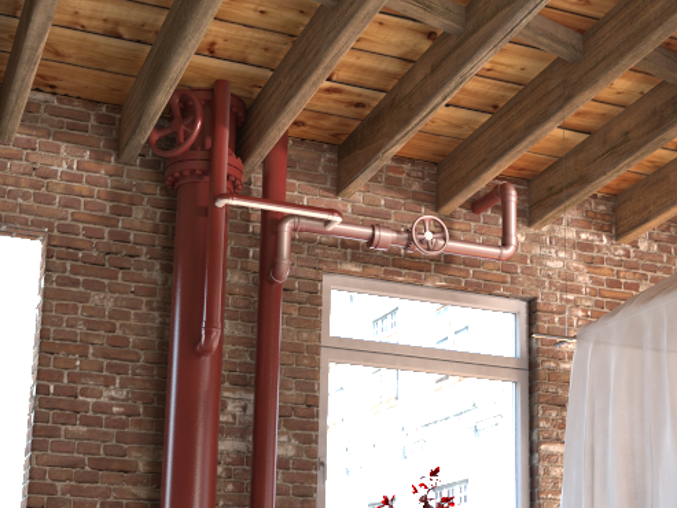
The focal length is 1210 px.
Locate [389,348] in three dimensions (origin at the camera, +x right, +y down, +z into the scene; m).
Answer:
(0.27, 0.50, 6.47)

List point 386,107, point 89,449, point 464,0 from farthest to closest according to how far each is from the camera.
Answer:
1. point 386,107
2. point 89,449
3. point 464,0

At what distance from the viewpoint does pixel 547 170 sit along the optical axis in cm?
683

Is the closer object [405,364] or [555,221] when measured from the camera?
[405,364]

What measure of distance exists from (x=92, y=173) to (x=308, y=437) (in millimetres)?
1690

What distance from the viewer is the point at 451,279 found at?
664 centimetres

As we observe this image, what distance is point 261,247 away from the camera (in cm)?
605

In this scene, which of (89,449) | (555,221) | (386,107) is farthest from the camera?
(555,221)

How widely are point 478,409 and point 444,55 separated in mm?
2080

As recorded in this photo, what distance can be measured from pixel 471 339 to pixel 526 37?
1943mm

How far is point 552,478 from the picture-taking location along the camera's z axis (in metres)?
6.53

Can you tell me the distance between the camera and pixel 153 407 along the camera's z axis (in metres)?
5.82

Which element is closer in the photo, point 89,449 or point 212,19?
point 212,19

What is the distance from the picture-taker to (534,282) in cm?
684

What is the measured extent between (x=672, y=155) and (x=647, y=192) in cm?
30

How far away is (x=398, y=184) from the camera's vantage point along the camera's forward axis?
6.68m

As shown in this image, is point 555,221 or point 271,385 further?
point 555,221

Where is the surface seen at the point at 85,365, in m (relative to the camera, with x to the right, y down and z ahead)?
(-1.20, 0.53, 5.76)

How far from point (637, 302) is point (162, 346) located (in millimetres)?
2327

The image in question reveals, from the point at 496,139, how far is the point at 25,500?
114 inches

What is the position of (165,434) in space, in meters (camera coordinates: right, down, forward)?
(-0.80, 0.84, 5.60)

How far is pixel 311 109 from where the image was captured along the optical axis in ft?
20.4

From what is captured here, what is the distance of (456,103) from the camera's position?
242 inches
